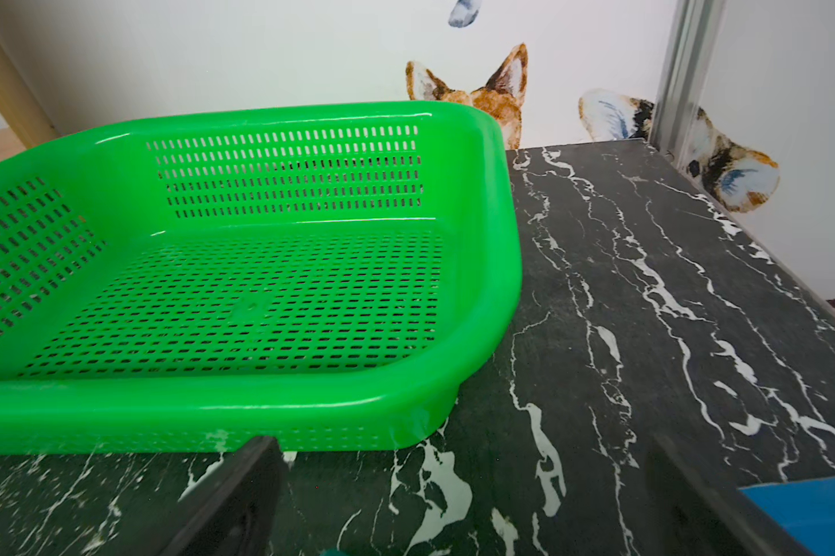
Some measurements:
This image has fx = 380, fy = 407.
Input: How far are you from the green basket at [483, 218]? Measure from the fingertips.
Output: about 5.8 inches
